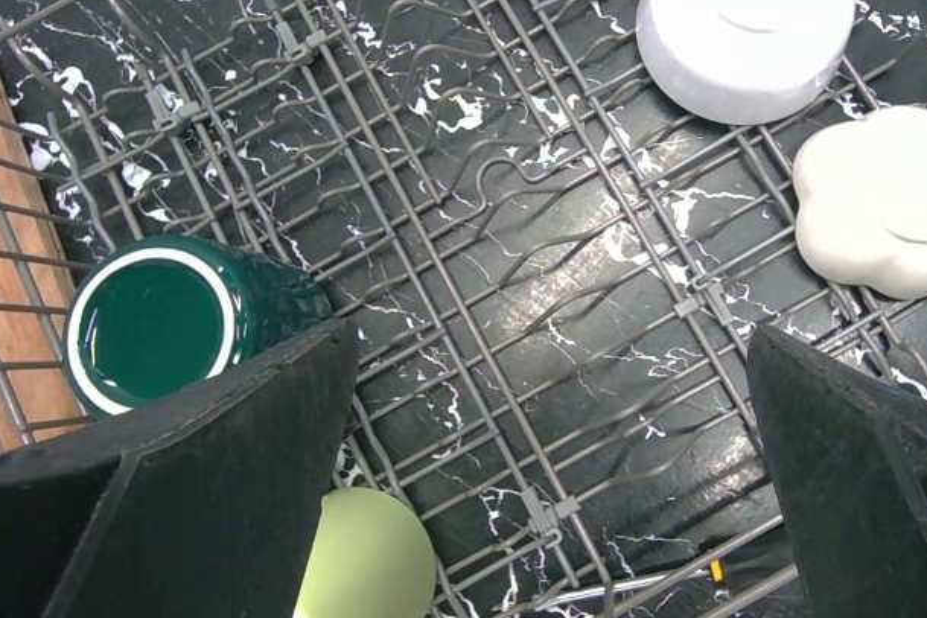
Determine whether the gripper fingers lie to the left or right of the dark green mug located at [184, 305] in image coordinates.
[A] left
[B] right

[B] right

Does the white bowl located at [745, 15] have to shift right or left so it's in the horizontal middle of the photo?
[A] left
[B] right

[A] left

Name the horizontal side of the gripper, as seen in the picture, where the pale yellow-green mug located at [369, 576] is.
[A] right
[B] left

[B] left

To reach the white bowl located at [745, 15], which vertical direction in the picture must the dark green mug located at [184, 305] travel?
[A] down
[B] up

[B] up

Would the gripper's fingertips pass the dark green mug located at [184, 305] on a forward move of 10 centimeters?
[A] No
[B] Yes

[B] Yes

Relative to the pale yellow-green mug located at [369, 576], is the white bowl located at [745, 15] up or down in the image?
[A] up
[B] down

[A] up

